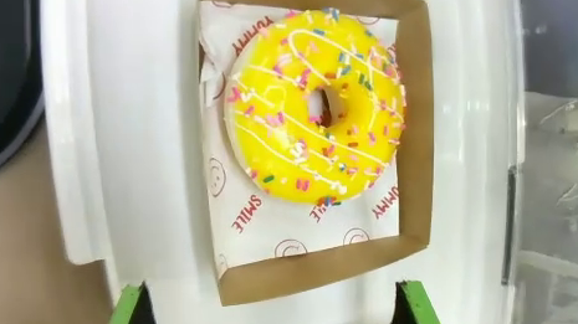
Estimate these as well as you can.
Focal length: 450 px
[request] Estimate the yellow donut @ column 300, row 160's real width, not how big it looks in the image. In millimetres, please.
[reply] Close to 89 millimetres.
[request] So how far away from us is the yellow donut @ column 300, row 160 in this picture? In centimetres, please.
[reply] It's 19.3 centimetres away.
